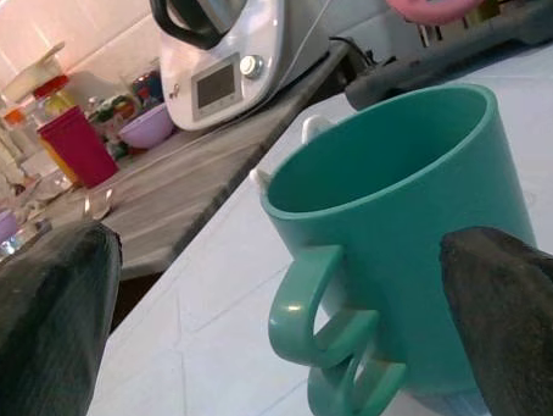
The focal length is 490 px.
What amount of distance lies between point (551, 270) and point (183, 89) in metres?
0.89

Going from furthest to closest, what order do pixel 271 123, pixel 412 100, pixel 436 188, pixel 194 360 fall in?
pixel 271 123
pixel 194 360
pixel 412 100
pixel 436 188

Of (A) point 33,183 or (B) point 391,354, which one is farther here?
(A) point 33,183

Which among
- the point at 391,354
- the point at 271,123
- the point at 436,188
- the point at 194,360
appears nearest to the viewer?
the point at 436,188

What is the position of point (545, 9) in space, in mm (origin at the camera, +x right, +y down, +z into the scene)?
(231, -171, 428)

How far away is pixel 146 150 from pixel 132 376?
83.9cm

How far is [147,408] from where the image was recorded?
0.905ft

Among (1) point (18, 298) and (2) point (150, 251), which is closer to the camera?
(1) point (18, 298)

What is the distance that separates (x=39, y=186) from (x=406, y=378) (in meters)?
1.27

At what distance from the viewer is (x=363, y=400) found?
15.7cm

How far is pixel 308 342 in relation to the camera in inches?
5.45

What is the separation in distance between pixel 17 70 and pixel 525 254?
1354 mm

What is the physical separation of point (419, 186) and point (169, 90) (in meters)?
0.86

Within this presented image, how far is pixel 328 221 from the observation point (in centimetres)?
14.2

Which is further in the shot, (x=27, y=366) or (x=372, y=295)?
(x=372, y=295)

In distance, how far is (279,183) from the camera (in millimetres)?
194

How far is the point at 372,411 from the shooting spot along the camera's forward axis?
155mm

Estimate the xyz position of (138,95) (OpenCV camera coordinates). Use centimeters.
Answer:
(-30.4, -24.6, 107.5)

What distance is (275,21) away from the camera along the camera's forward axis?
2.602ft

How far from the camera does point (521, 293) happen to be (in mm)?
71

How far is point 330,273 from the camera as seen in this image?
14.2 cm

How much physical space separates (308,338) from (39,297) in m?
0.09

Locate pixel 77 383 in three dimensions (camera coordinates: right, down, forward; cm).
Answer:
(-3.0, 2.7, 7.3)
